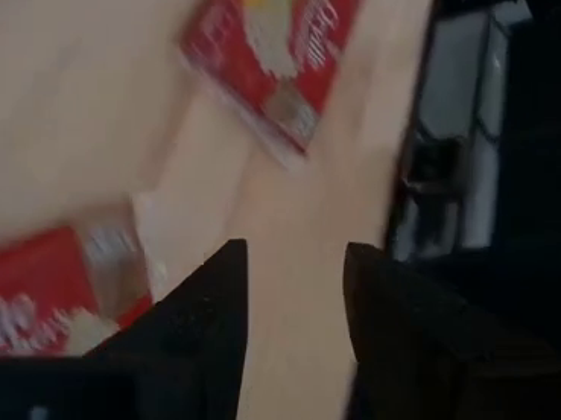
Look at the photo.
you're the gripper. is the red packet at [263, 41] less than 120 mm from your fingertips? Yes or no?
No.
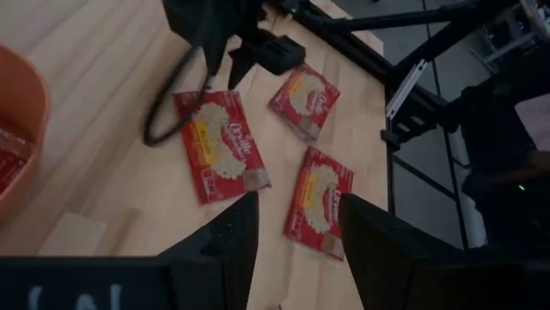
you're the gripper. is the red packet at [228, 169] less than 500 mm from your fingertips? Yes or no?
Yes.
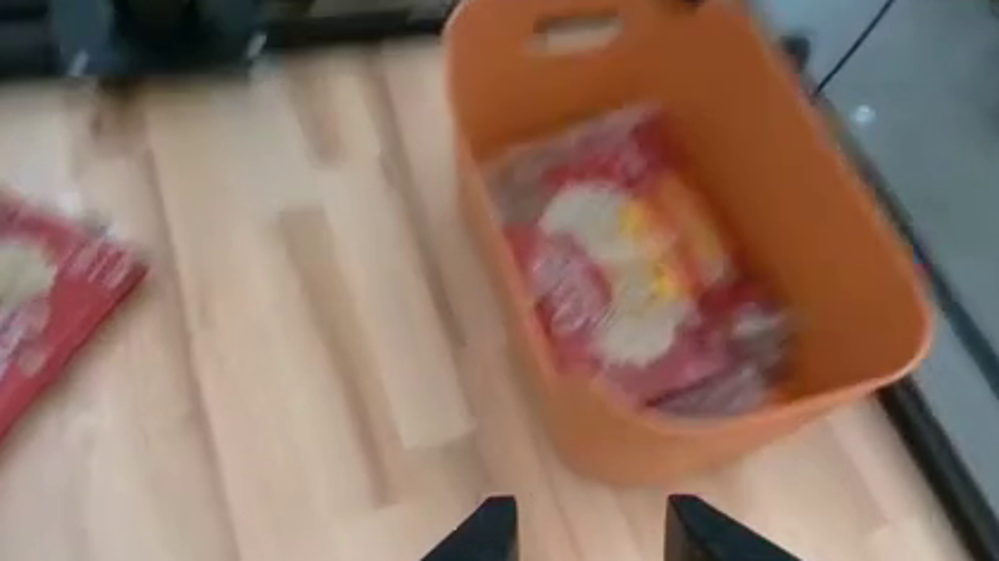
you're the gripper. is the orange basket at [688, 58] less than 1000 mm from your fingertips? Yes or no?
Yes.
